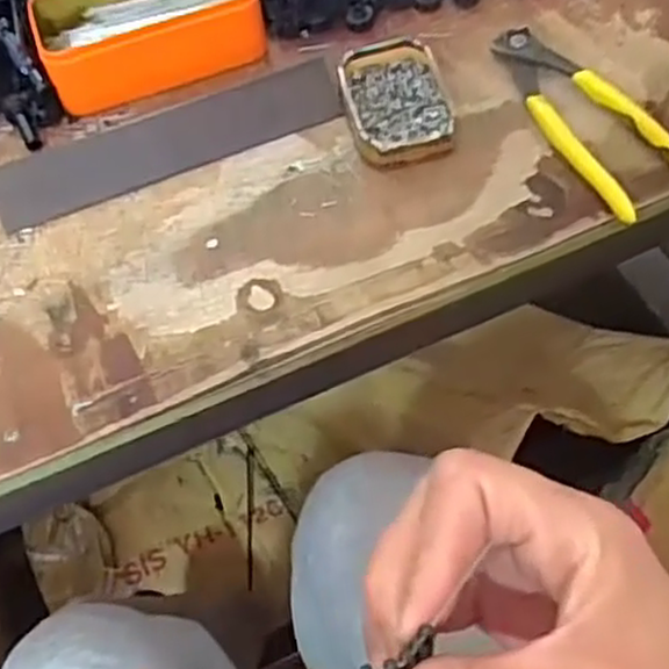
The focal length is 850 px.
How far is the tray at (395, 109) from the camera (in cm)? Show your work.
Edge pixels: (379, 42), (413, 162)
True span ≈ 7.7 cm
Span in the image = √((413 - 379)² + (162 - 42)²) = 125 px
Depth = focal length × true span / span in the image = 850 × 7.7 / 125 = 52.4 cm
